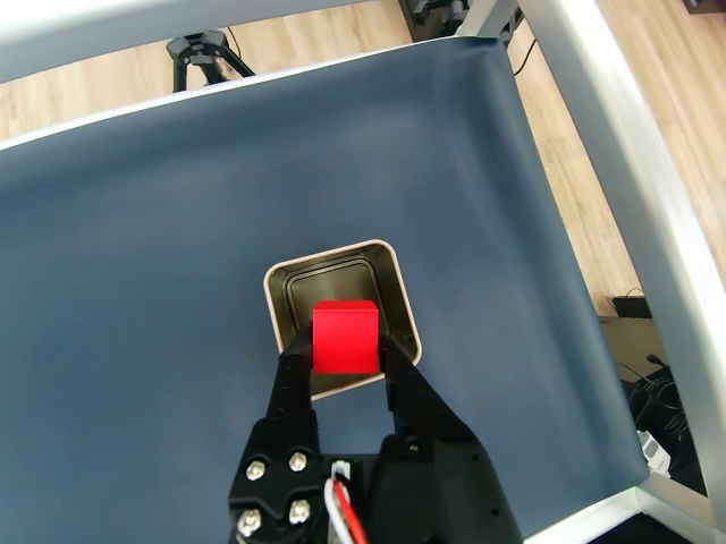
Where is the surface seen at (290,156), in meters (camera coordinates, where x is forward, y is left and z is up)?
(0.273, 0.063, 0.112)

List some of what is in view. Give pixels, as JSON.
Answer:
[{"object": "tripod", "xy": [197, 52]}, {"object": "red cube", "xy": [343, 336]}, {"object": "container", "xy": [391, 297]}]

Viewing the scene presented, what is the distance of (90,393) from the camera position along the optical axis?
8.84 inches

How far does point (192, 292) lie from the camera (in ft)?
0.812

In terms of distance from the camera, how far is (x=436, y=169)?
0.289 m

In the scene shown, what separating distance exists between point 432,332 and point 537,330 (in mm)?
109

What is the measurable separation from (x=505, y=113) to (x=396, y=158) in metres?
0.114

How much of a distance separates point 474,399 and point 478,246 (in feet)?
0.487

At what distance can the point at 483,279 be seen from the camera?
283 mm

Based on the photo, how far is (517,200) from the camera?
27.9cm

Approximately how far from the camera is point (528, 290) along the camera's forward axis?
28.3cm

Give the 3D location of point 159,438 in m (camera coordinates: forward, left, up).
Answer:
(0.225, 0.158, -0.135)

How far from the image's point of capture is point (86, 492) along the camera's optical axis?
0.699 ft

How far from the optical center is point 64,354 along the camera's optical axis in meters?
0.226

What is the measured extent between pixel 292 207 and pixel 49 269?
0.210m
